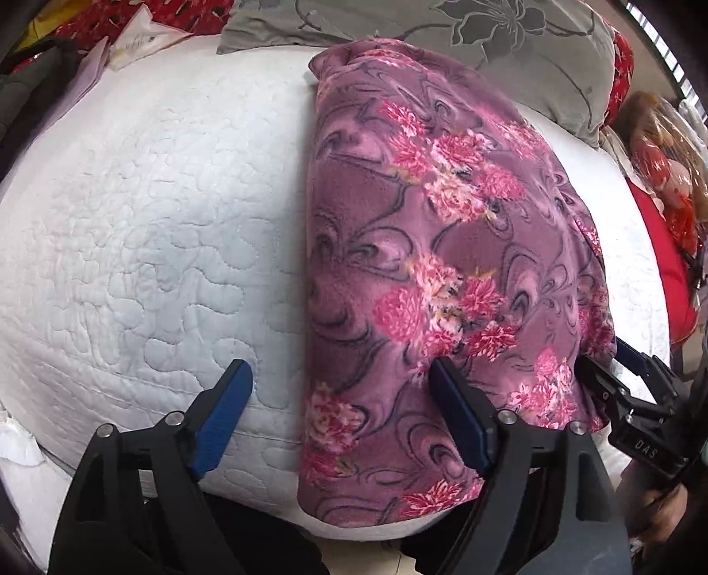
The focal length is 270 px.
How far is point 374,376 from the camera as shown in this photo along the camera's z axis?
8.8 cm

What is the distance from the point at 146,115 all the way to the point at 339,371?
0.271 meters

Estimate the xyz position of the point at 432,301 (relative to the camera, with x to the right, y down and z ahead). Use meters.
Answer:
(0.034, 0.004, 0.101)

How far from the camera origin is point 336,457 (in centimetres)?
8.7

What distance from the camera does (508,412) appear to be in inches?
2.71

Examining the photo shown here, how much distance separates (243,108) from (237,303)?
0.164m

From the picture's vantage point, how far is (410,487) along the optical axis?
85mm

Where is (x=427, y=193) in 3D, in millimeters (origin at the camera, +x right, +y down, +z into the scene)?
(34, -40, 103)

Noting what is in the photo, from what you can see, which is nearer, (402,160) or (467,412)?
(467,412)

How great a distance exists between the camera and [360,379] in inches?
3.45

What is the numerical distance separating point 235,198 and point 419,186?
10.1 cm

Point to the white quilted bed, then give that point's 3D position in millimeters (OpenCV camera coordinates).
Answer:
(146, 220), at (-118, -42, 128)

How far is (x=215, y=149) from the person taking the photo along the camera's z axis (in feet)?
0.503

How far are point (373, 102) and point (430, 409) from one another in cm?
13.4

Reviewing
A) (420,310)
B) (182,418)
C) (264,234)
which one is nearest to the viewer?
(182,418)

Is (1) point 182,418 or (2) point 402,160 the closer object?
(1) point 182,418

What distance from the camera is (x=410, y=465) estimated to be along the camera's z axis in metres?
0.087

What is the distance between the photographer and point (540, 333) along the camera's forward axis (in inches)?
4.41
